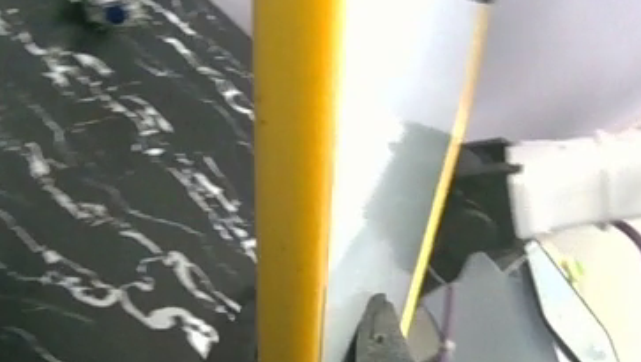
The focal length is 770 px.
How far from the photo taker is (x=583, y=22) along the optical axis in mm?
796

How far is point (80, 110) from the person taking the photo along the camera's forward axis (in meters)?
0.463

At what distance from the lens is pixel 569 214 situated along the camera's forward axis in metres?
0.531

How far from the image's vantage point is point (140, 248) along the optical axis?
0.434 metres

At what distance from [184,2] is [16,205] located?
0.331 meters

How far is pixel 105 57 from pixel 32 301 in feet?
0.709

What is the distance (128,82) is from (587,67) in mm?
521

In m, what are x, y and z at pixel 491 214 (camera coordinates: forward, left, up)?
(0.537, -0.120, -0.024)

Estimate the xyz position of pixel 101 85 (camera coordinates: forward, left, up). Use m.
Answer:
(0.496, 0.141, 0.061)

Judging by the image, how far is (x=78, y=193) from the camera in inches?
16.56

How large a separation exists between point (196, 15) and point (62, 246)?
330 millimetres

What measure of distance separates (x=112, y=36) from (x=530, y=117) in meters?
0.502

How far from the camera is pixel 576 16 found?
0.792m

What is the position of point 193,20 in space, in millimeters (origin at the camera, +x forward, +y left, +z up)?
(655, 107, 135)

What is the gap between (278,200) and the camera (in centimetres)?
7.7

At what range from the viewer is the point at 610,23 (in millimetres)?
799

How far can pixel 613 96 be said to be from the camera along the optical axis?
850 millimetres

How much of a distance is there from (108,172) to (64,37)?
104 millimetres
